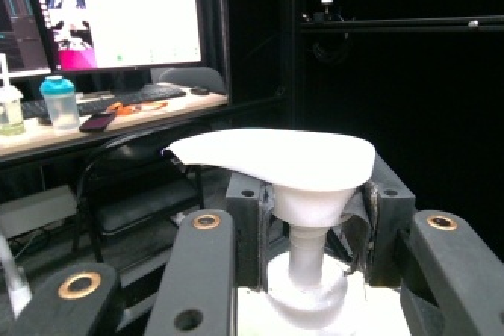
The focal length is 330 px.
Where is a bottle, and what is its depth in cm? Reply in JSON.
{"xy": [56, 87], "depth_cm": 98.4}
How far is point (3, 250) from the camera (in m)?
1.282
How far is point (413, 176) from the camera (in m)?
1.197
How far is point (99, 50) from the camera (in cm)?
135.0
